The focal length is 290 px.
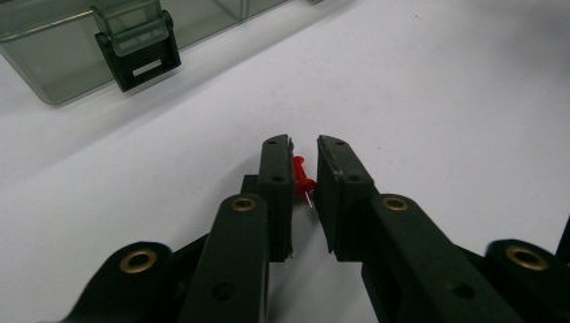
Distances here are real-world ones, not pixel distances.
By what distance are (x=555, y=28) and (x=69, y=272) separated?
0.319 m

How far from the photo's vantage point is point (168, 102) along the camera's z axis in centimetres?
12.2

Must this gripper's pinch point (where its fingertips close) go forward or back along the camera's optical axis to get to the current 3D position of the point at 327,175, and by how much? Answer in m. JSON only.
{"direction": "back", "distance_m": 0.028}

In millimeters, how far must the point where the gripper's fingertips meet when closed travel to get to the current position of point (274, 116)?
31

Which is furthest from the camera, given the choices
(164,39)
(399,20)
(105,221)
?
(399,20)

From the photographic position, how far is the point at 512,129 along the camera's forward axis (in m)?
0.152

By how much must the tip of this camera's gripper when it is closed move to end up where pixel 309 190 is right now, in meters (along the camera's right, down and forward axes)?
(-0.001, 0.008, -0.010)

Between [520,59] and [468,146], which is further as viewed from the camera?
[520,59]

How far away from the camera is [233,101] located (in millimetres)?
128

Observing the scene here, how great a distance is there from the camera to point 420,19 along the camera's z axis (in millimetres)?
187

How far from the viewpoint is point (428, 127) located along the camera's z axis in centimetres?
14.2

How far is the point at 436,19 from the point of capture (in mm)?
190

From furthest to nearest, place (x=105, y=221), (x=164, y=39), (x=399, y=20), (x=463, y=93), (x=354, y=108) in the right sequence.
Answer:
(x=399, y=20) → (x=463, y=93) → (x=354, y=108) → (x=164, y=39) → (x=105, y=221)

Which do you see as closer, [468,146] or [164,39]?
[164,39]

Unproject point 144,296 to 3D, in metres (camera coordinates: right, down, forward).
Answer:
(-0.025, 0.024, 0.051)

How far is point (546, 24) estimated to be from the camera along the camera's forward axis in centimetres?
21.3

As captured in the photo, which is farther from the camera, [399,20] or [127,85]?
[399,20]

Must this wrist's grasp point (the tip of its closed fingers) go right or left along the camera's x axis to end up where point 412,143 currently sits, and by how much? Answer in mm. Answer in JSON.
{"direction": "right", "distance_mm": 49}

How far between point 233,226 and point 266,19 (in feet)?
0.436

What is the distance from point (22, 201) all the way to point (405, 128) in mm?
152

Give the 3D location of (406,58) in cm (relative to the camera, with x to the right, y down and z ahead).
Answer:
(6.9, -5.8, 16.5)

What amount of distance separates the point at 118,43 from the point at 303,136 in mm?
76

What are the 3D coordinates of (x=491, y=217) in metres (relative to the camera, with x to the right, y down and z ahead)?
(0.088, 0.024, 0.123)

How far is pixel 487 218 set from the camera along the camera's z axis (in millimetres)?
122

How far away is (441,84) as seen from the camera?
0.523ft

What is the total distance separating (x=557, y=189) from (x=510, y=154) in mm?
25

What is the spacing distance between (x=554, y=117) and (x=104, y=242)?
0.226 metres
